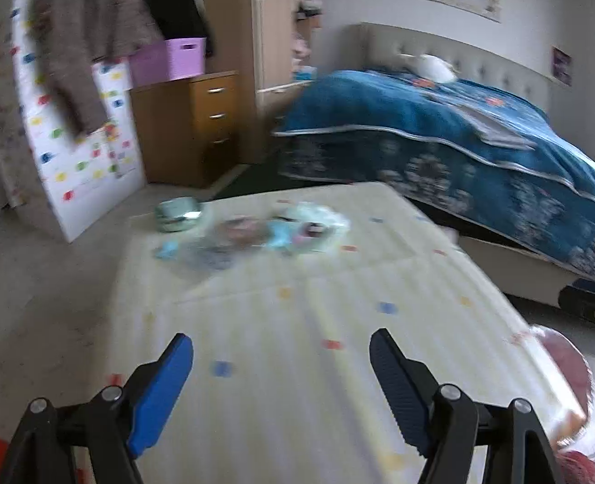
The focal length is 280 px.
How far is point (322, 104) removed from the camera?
496 millimetres

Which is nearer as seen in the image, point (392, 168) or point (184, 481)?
point (184, 481)

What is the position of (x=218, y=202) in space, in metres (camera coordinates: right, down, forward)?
(-0.119, -0.061, 0.414)

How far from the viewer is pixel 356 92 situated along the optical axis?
0.48m

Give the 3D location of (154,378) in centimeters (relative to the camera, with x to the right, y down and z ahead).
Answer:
(-4.5, 4.3, 7.3)

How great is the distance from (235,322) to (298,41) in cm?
232.5

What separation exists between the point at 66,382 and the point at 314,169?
90.3cm

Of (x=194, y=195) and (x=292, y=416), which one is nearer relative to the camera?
(x=292, y=416)

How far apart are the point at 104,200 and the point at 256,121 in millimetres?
934

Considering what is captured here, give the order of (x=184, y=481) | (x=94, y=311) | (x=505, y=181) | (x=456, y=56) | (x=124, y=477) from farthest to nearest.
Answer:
(x=456, y=56) > (x=94, y=311) > (x=505, y=181) > (x=184, y=481) > (x=124, y=477)

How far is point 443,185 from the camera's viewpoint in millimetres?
547

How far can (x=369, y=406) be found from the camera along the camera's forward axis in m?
0.18

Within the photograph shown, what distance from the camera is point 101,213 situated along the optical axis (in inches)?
46.56

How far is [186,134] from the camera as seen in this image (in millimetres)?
1218

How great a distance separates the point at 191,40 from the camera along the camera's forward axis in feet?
3.48

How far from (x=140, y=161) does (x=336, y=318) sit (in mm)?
1556

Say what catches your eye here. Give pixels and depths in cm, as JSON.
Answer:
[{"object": "white dotted cabinet", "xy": [91, 164], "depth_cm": 105.2}, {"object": "blue cover", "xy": [486, 142], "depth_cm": 42.5}]

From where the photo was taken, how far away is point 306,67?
2142 millimetres
